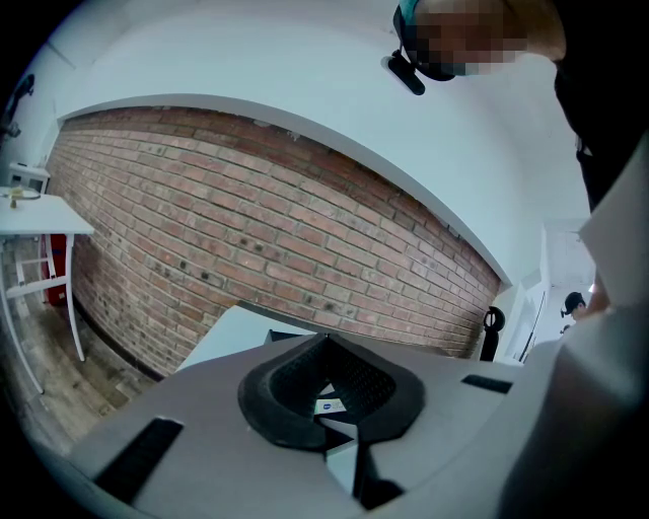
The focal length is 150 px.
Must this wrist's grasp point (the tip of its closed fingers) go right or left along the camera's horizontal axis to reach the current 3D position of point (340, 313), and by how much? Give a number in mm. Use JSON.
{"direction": "right", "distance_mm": 52}

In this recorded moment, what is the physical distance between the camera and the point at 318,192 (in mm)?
551

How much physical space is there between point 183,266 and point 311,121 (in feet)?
2.271

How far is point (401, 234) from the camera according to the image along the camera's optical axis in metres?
0.642

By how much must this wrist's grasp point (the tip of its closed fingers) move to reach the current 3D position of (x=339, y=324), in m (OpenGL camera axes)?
(0.049, -0.225, -0.503)

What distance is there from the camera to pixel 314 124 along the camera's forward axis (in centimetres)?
40.3

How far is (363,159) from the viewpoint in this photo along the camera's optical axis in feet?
1.650

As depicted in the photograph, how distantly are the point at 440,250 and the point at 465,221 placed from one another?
0.662ft

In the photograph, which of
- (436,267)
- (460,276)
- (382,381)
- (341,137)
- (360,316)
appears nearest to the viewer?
(382,381)

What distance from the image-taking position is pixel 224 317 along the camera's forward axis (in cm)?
38.0

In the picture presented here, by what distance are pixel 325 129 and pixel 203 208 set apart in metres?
0.513

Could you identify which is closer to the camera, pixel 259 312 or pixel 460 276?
pixel 259 312

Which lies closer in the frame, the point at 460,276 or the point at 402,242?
the point at 402,242

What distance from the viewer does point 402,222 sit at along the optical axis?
0.638 m

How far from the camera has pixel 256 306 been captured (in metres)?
0.527

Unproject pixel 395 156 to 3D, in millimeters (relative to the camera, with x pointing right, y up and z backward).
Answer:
(250, 366, -459)

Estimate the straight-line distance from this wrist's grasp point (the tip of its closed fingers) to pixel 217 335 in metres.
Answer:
0.355

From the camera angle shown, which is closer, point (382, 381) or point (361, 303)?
point (382, 381)

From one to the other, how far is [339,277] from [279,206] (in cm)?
35.1

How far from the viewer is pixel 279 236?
53.5 centimetres

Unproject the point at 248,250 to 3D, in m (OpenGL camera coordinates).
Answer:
(-0.276, 0.029, -0.516)

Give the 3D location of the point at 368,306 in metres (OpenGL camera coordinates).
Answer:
(0.186, -0.208, -0.636)

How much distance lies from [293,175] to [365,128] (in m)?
0.311

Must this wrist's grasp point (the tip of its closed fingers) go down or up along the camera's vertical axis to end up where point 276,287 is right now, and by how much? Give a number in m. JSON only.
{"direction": "down", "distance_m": 0.053}

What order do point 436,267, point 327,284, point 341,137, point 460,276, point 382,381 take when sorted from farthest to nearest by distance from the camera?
point 460,276 > point 436,267 > point 327,284 > point 341,137 > point 382,381

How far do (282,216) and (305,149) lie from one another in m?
0.286

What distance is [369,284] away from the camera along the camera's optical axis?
0.628 metres
